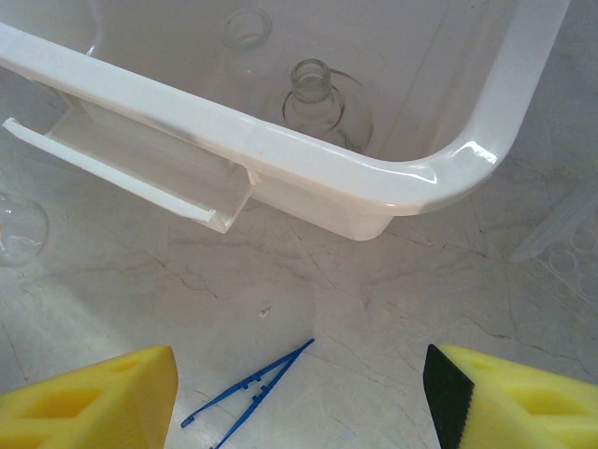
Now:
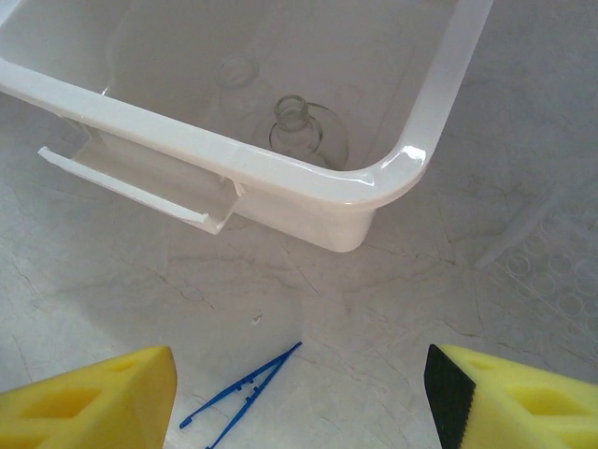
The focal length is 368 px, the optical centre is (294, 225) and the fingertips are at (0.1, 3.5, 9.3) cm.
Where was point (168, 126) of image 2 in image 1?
[166, 96]
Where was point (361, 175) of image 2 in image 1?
[416, 168]
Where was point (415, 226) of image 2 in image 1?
[441, 214]
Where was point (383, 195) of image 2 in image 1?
[444, 197]
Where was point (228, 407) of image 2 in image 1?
[234, 406]
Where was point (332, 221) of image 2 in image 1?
[360, 213]
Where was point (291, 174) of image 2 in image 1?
[319, 162]
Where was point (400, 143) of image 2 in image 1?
[465, 133]
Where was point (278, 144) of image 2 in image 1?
[293, 117]
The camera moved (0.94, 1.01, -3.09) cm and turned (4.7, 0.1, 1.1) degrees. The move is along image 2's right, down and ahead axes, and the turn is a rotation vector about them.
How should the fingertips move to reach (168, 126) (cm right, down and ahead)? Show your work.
Same point in image 1: (166, 96)
Lens distortion: small
Corrected for the turn = (166, 96) rotated by (-4.7, -0.1, -1.1) degrees = (166, 131)
Shift in y = 131 - 126 = 5 px, too small to triangulate
Depth by eye ~ 15.1 cm
Right of the camera = (x - centre x) * depth / focal length = (168 - 294) * 15.1 / 368 = -5.2 cm
Down from the camera = (y - centre y) * depth / focal length = (126 - 225) * 15.1 / 368 = -4.1 cm
Offset = (right, down, depth) - fingertips = (-5.2, -4.1, 15.1) - (0.1, 3.5, 9.3) = (-5.3, -7.6, 5.8) cm
If I closed now, would that point be between the fingertips? no
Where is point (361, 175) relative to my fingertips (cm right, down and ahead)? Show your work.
Same point in image 1: (416, 168)
Lens distortion: small
Corrected for the turn = (416, 168) rotated by (-4.7, -0.1, -1.1) degrees = (413, 196)
Shift in x = 413 - 361 = 52 px
Pixels from centre = 413 - 294 = 119 px
Depth = (focal length * move right - pixels from centre * move ahead) / shift = (368 * 0.94 - 119 * (-3.09)) / 52 = (345.92 - (-367.71)) / 52 = 713.63 / 52 = 13.7 cm
Right of the camera = (x - centre x) * depth / focal length = (361 - 294) * 13.7 / 368 = 2.5 cm
Down from the camera = (y - centre y) * depth / focal length = (175 - 225) * 13.7 / 368 = -1.9 cm
Offset = (right, down, depth) - fingertips = (2.5, -1.9, 13.7) - (0.1, 3.5, 9.3) = (2.4, -5.4, 4.4) cm
If I closed now, would that point be between the fingertips? no
